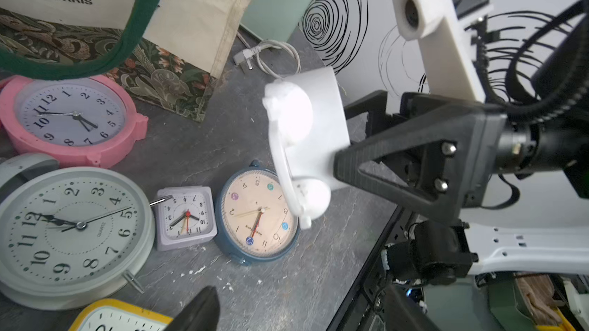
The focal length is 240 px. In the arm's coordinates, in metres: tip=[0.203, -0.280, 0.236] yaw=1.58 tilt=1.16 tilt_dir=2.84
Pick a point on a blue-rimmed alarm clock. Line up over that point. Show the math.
Blue-rimmed alarm clock: pixel (258, 232)
Spot straight below the gripper: (176, 316)
Error right in the picture ~ 0.070 m
Error up in the picture ~ 0.088 m
Picture right, in the arm's axes = (cos(yaw), sin(yaw)) = (cos(1.58), sin(1.58)) = (-0.009, 1.000)
Picture up, in the arm's axes = (-sin(yaw), cos(yaw)) = (-1.000, -0.009)
Move = error right * picture right + error up * picture up = 0.070 * (-0.009, 1.000) + 0.088 * (-1.000, -0.009) = (-0.089, 0.069) m
Target = tip + move = (0.203, -0.280) + (-0.089, 0.069) = (0.114, -0.211) m
Length of the move = sqrt((-0.089)**2 + 0.069**2) = 0.113 m
Already lined up (within 0.02 m)? 0.113 >= 0.02, so no
